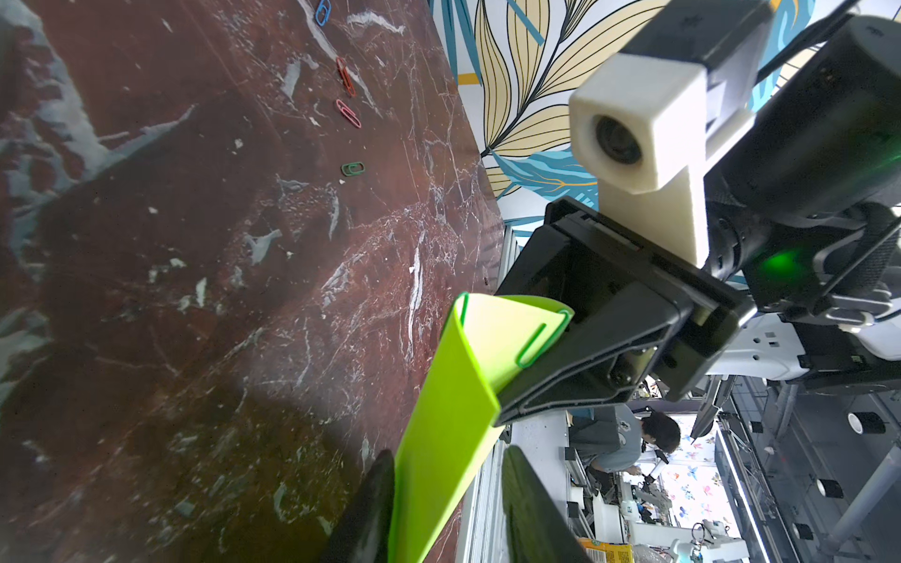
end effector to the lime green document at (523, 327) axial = 1.1 inches
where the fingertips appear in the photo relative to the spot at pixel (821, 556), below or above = above
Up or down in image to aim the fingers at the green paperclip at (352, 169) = up
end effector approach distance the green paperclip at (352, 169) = 7.8 inches
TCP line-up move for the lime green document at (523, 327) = right 1.0 inches, up 1.0 inches
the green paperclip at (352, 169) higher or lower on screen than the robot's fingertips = higher
